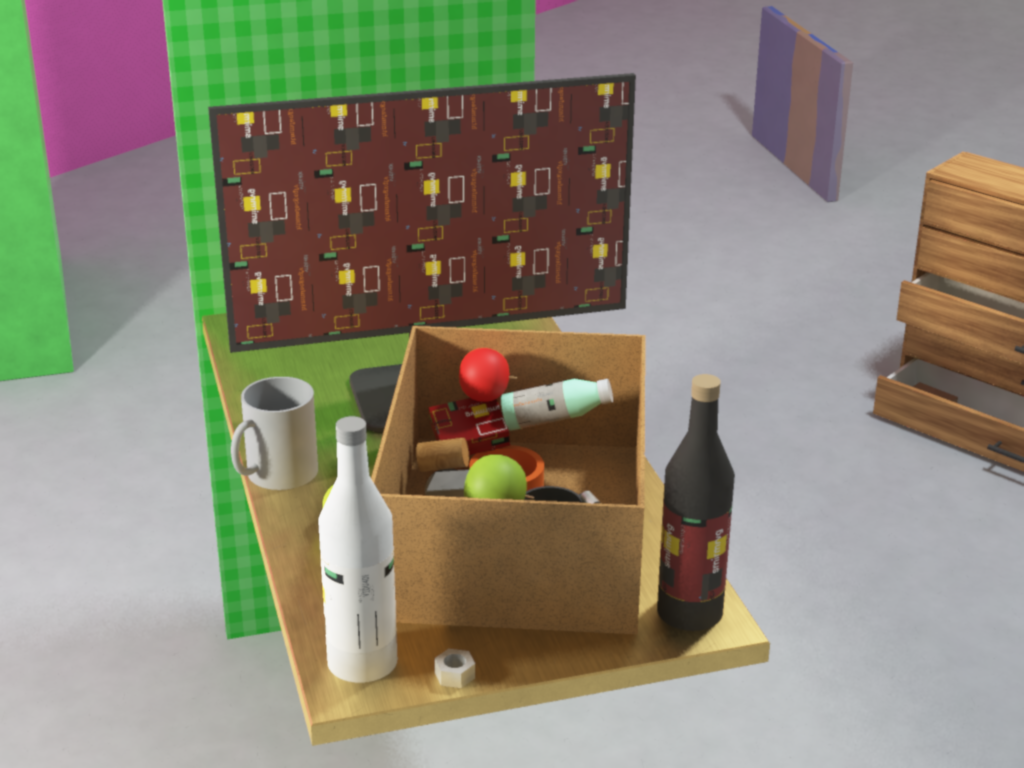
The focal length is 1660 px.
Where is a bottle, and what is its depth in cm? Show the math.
Location: (357, 566)
Endpoints: (321, 551), (392, 547)
Size in pixels = √((392 - 321)² + (551 - 547)²) = 71 px
True size ≈ 7.3 cm
Distance from the camera = focal length · true size / size in pixels = 1660 · 7.3 / 71 = 170.7 cm
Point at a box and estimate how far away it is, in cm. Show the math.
Location: (471, 424)
Endpoints: (434, 434), (503, 418)
Size in pixels = √((503 - 434)² + (434 - 418)²) = 71 px
True size ≈ 9.0 cm
Distance from the camera = focal length · true size / size in pixels = 1660 · 9.0 / 71 = 210.4 cm
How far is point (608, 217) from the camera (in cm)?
225.5
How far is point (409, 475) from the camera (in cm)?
213.5
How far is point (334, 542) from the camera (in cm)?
170.1
